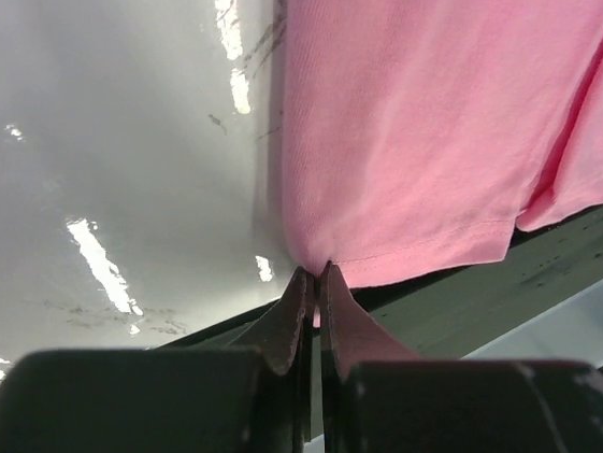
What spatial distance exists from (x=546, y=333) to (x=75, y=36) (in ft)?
1.393

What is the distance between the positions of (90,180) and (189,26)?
4.1 centimetres

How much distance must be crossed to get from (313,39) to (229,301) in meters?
0.091

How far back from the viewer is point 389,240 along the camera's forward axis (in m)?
0.158

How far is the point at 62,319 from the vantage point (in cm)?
12.1

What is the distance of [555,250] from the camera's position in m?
0.256

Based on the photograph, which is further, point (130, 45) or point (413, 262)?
point (413, 262)

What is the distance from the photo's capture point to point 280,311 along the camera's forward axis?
0.103 metres

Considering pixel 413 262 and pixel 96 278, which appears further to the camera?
pixel 413 262

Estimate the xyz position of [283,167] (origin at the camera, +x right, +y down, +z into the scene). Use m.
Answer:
(-0.005, -0.016, 0.118)

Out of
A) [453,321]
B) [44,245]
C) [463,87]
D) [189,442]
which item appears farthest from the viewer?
[453,321]

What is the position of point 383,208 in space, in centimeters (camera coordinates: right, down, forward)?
(2.8, -0.6, 14.5)

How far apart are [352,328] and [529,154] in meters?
0.117

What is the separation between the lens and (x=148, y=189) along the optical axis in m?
0.106

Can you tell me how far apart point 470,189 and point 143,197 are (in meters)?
0.118

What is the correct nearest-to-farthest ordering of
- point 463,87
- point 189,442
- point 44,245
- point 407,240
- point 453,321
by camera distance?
point 189,442, point 44,245, point 463,87, point 407,240, point 453,321

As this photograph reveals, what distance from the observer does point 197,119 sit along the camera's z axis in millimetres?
99

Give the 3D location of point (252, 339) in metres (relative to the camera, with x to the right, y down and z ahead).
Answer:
(-0.010, 0.023, 0.086)

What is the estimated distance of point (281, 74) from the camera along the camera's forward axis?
10.1 centimetres

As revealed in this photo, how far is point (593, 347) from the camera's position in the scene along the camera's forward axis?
55.4cm

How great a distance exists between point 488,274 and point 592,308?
257mm

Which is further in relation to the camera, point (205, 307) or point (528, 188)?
point (528, 188)

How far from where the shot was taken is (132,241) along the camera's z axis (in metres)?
0.114
